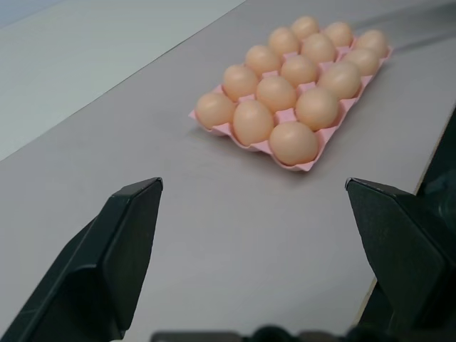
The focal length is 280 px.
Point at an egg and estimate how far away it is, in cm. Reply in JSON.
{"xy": [293, 142], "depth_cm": 23.5}
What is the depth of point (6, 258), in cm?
23.3
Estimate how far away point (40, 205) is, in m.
0.263
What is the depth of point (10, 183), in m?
0.285
